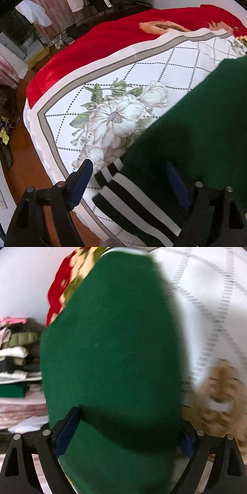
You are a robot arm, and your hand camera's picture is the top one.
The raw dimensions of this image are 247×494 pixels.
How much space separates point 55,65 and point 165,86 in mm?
241

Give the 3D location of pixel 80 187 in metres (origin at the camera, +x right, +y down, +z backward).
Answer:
(-0.035, 0.050, -0.078)

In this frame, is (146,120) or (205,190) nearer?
(205,190)

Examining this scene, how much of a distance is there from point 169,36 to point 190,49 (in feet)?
0.186

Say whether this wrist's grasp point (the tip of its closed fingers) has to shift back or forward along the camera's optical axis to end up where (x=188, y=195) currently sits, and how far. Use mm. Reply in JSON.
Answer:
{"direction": "back", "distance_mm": 71}

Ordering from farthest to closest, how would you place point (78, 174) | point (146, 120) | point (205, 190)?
1. point (146, 120)
2. point (78, 174)
3. point (205, 190)

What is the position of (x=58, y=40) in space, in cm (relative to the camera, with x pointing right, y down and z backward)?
(-72.2, -92.1, -89.1)

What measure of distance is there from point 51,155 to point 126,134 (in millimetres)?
144

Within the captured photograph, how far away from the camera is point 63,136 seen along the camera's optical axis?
186 mm

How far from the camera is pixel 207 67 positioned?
182 millimetres

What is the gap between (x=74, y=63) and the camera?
0.213 meters

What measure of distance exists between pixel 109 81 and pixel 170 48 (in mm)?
154

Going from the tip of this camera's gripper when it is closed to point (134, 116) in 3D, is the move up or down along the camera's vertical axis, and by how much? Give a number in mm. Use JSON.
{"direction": "up", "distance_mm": 50}

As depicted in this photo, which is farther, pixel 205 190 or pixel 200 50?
pixel 200 50

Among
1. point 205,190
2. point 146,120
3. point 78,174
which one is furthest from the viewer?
point 146,120

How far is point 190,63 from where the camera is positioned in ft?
0.619

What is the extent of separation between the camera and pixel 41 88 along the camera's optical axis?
20.8 centimetres

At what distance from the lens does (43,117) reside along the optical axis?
0.197m

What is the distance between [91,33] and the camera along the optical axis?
236mm

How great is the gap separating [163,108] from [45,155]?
23.2 centimetres

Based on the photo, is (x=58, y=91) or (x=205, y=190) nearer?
(x=205, y=190)

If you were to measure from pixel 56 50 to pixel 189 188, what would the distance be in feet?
4.663

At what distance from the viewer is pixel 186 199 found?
59 mm

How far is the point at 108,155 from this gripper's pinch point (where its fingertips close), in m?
0.049

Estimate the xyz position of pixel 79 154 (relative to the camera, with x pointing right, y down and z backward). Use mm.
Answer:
(-72, 50, -176)

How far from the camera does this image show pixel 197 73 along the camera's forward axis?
18.1 cm

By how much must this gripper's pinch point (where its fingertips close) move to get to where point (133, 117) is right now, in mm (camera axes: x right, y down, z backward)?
(11, -48, -49)
